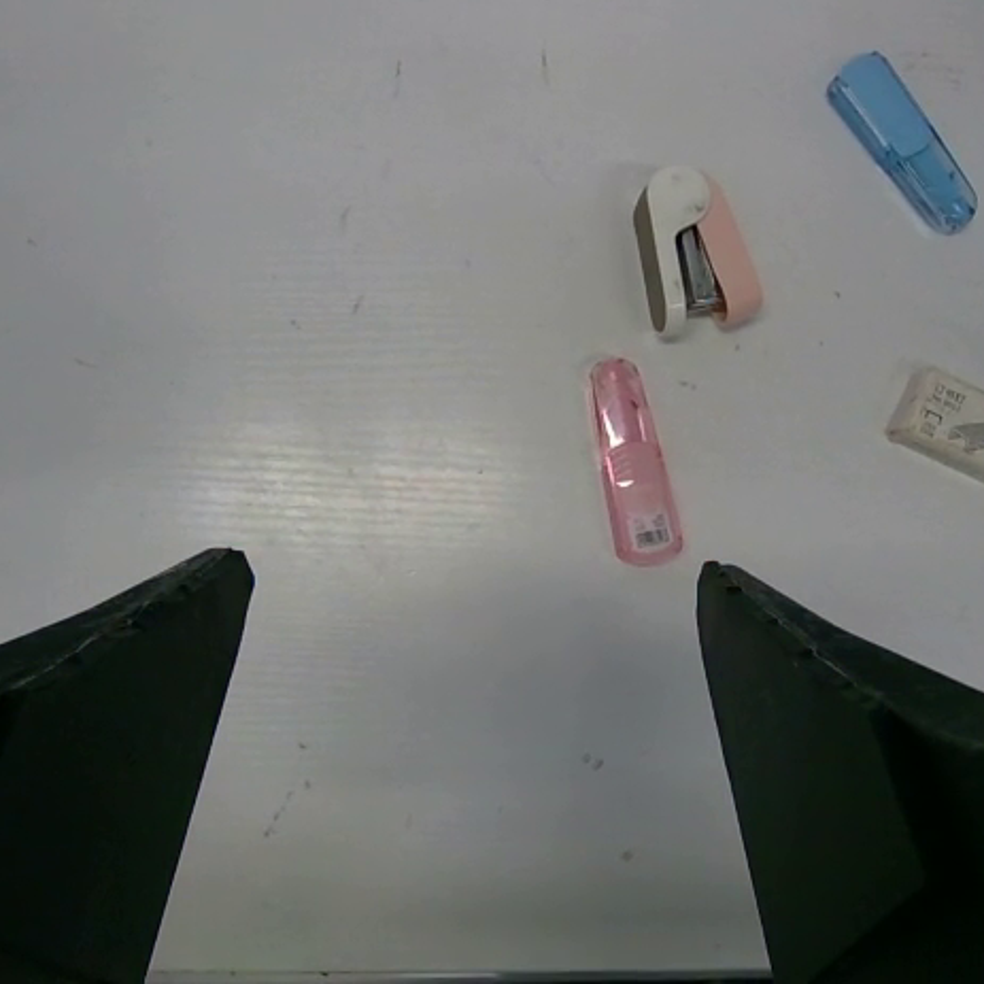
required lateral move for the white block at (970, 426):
Right
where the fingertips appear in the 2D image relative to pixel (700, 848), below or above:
Above
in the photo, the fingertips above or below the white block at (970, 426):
Below
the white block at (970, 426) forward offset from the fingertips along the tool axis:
0.152 meters
